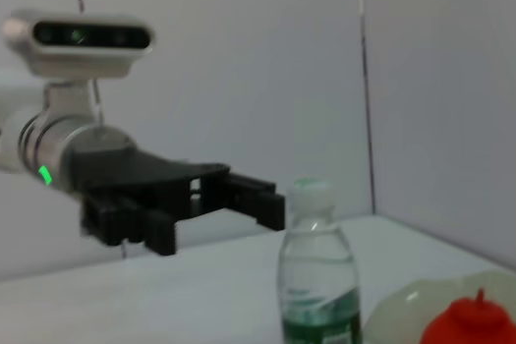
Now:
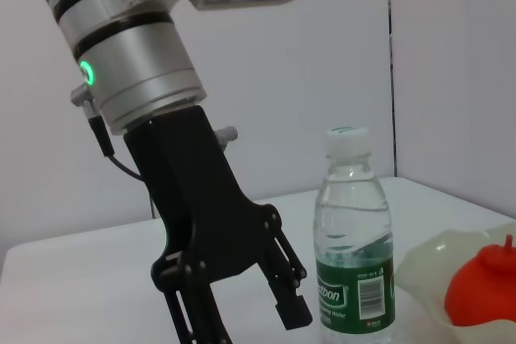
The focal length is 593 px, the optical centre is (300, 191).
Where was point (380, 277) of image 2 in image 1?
[347, 334]
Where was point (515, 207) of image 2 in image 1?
[492, 250]
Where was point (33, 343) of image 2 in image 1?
out of view
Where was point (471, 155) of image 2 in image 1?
[448, 195]
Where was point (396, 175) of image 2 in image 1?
[374, 212]
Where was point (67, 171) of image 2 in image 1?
[33, 211]
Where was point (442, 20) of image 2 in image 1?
[418, 60]
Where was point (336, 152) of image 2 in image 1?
[300, 204]
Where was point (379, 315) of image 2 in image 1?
out of view
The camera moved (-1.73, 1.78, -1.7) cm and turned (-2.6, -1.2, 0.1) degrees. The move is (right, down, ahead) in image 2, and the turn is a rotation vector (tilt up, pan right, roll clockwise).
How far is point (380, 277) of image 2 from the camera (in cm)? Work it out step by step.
Same point in image 1: (347, 334)
Lens distortion: small
Corrected for the turn = (347, 334) rotated by (2.6, 1.2, -0.1) degrees = (359, 306)
Shift in y = 306 − 277 = 29 px
Pixels from centre = 306 − 191 = 115 px
Depth = (focal length × move down − pixels from centre × move ahead) ÷ shift = (593 × 1.78 − 115 × (-1.7)) ÷ 29 = (1055.54 − (-195.5)) ÷ 29 = 1251.04 ÷ 29 = 43.1 cm
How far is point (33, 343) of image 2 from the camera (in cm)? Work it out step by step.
Same point in image 1: out of view, so can't triangulate
Estimated depth ≈ 52.6 cm
